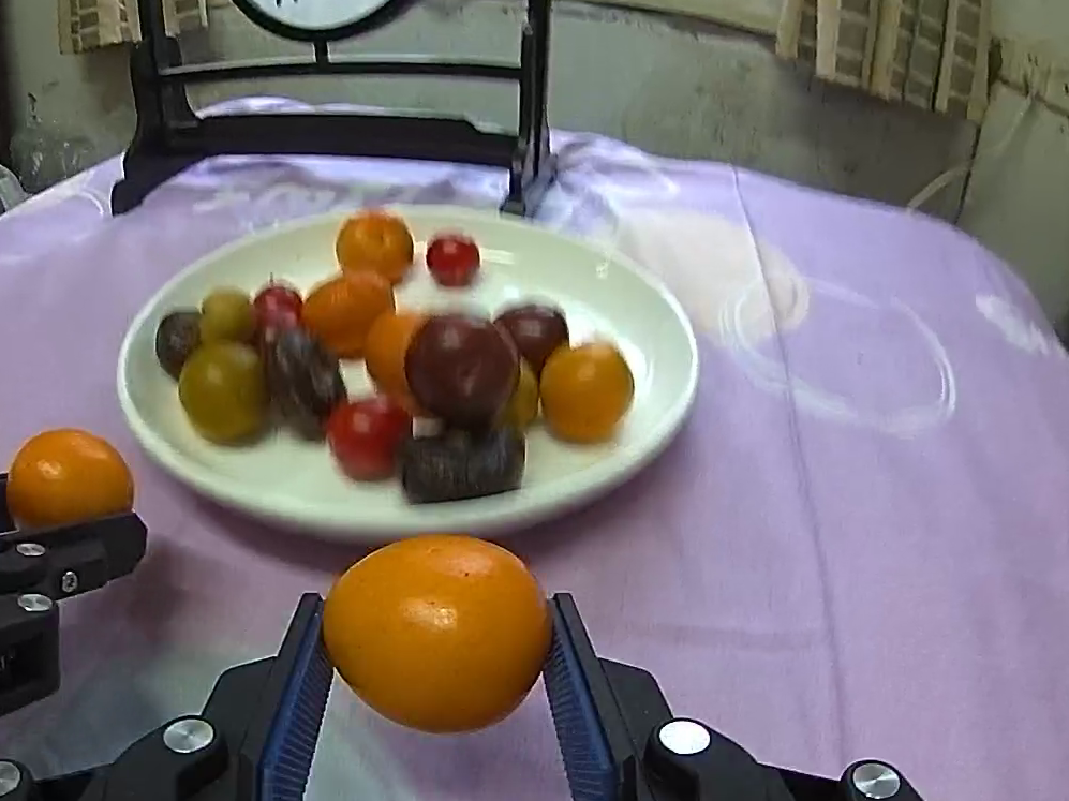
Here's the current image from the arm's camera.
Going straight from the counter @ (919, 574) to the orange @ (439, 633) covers twenty-two centimetres.
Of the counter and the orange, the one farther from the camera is the counter.
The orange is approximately four centimetres in width.
